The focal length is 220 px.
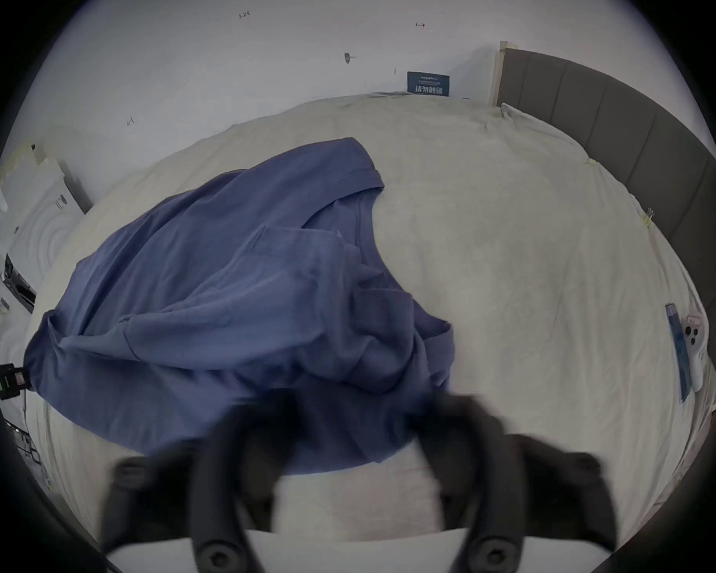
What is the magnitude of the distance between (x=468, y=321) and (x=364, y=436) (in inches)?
4.11

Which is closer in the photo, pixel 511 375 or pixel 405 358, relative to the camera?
pixel 511 375

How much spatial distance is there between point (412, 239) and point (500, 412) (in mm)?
144

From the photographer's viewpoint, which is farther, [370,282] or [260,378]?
[370,282]

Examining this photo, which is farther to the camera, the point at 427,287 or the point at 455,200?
the point at 455,200

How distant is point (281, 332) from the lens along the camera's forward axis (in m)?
0.152

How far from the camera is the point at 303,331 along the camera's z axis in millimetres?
151

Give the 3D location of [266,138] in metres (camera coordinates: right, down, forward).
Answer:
(-0.193, -0.317, 0.384)

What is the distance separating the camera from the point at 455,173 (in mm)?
236

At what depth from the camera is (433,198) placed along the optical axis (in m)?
0.208

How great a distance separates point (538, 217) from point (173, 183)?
2.036ft

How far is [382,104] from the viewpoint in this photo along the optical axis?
491 millimetres

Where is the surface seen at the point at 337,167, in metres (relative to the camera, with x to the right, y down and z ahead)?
(-0.020, -0.118, 0.203)

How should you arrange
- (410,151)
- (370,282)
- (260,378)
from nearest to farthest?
(260,378) < (370,282) < (410,151)

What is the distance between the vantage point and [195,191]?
206 millimetres

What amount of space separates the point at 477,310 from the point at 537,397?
0.251 feet

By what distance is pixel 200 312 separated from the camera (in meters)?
0.153

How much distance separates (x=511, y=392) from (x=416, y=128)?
42.6 centimetres

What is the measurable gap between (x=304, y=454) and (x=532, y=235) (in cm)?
27.3

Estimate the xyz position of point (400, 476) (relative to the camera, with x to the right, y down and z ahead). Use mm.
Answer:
(23, 104, 92)

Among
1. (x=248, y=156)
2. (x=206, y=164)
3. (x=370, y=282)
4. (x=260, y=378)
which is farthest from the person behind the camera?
(x=206, y=164)

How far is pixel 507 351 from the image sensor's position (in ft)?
0.405

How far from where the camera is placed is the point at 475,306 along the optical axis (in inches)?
5.63
